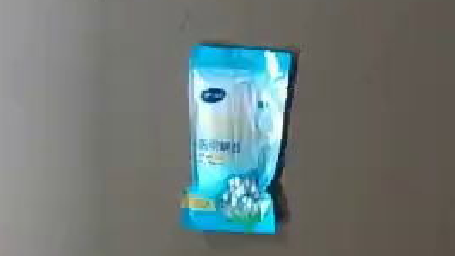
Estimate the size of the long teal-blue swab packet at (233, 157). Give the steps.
Physical span ~ 17.1 cm
Edges: (228, 231), (242, 49)
Apparent span = sqrt((242 - 228)**2 + (231 - 49)**2) = 183 px
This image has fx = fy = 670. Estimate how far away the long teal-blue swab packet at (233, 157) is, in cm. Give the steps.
Distance from the camera = focal length * physical span / apparent span = 670 * 17.1 / 183 = 62.6 cm
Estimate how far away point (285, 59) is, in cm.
61.3
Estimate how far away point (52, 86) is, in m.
0.629
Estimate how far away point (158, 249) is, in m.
0.650
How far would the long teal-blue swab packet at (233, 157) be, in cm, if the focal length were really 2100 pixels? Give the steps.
Distance from the camera = focal length * physical span / apparent span = 2100 * 17.1 / 183 = 196.2 cm
